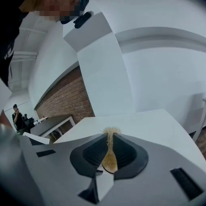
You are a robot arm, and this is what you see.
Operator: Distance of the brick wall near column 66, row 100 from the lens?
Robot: 107.4 centimeters
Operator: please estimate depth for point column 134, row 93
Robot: 56.1 centimeters
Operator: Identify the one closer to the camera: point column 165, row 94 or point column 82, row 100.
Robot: Point column 165, row 94
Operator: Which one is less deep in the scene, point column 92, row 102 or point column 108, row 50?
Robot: Point column 108, row 50
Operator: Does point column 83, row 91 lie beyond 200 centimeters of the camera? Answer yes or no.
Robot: No
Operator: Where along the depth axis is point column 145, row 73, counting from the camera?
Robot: 45.4 centimeters
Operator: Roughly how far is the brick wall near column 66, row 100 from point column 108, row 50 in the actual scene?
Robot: 106.7 centimeters
